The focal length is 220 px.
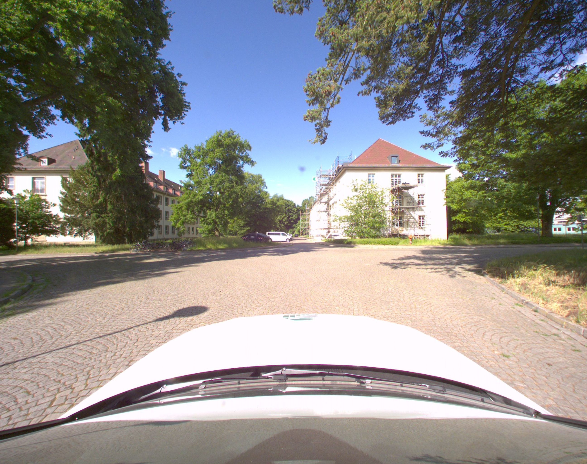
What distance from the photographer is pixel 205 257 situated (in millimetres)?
15517

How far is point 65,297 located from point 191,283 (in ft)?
10.1

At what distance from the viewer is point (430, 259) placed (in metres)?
12.4

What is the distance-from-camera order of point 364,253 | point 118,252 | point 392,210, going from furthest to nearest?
point 392,210
point 118,252
point 364,253

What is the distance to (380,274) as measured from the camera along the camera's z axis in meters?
8.09

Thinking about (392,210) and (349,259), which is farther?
(392,210)

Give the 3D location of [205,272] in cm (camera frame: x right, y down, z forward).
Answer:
(-384, 174, 919)

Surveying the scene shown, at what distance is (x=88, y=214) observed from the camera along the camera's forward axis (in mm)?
25450

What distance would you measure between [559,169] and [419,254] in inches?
437

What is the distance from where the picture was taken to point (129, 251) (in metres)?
21.6

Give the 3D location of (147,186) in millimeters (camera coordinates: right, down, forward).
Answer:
(-19043, -5474, 27804)

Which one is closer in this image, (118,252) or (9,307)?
(9,307)

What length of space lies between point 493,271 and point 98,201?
1530 inches

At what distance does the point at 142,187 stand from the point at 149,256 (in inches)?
578

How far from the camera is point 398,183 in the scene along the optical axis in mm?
36302

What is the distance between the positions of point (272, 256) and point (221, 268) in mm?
5386

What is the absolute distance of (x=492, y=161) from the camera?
5982 millimetres

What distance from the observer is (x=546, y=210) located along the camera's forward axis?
23948 mm

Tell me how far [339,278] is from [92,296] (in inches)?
285

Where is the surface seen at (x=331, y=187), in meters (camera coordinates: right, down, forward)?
(6.69, -8.44, 43.42)

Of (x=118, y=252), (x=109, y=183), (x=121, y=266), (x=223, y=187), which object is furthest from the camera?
(x=223, y=187)

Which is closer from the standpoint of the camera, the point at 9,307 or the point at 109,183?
the point at 9,307

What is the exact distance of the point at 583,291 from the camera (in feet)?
13.5
